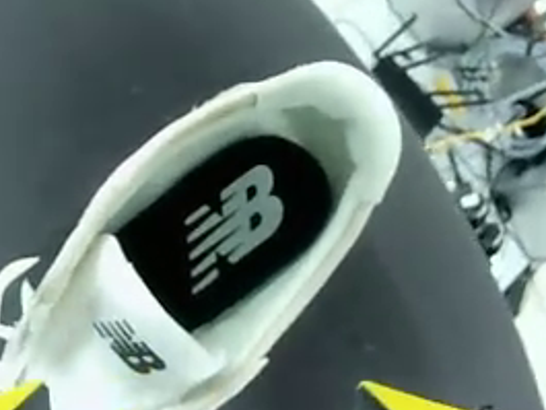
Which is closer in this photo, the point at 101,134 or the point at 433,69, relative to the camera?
the point at 101,134

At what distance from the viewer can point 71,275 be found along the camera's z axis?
130 mm

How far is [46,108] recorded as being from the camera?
215 millimetres

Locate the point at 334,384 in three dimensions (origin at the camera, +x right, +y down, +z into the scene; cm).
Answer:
(3.8, 10.3, 23.7)

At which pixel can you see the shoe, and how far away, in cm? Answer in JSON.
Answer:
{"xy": [188, 279], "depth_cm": 18.7}

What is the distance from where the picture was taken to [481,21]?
77.0 cm

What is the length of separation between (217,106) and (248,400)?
0.539 ft

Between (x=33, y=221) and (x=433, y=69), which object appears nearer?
(x=33, y=221)

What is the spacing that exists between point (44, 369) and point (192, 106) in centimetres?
15.5

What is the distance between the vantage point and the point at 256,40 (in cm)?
24.0

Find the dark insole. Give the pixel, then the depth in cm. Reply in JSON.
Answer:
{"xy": [217, 225], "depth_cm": 19.0}

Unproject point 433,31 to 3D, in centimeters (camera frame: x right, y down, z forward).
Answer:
(37.3, -38.8, 88.5)

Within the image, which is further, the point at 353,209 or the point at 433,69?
the point at 433,69

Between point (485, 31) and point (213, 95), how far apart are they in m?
0.80

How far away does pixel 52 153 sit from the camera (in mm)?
214

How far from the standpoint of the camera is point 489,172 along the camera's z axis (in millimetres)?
992

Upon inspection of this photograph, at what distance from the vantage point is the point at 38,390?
0.293 ft

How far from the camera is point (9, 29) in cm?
21.2

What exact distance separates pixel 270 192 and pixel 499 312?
18.9cm
